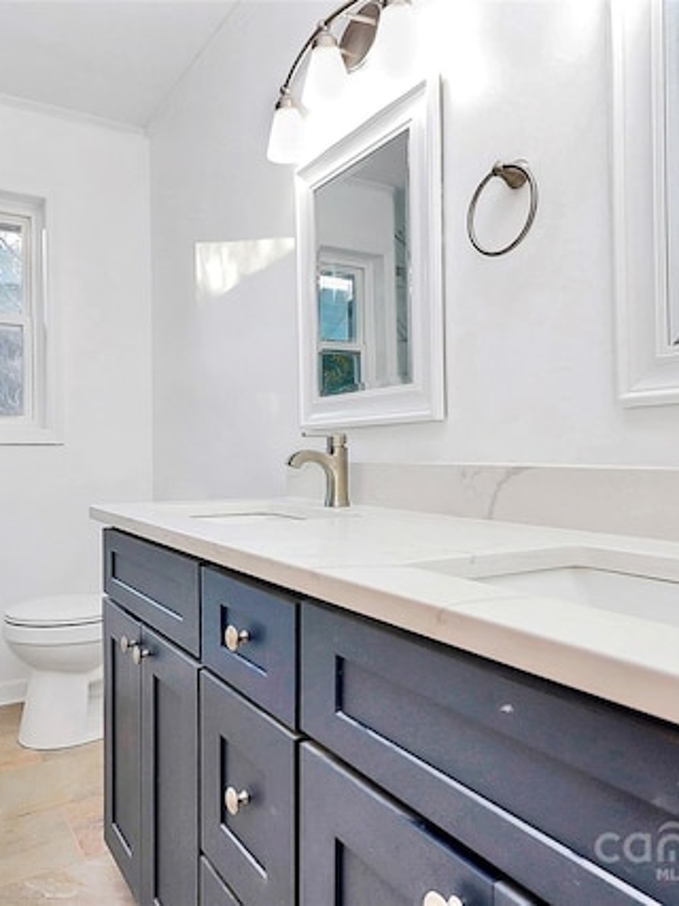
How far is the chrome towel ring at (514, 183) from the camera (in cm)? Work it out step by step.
Edges: (522, 161), (483, 257)
True size ≈ 18.3 cm
Size in pixels = √((522 − 483)² + (257 − 161)²) = 104 px
Focal length ≈ 670 px
Depth = focal length × true size / size in pixels = 670 × 18.3 / 104 = 117.9 cm
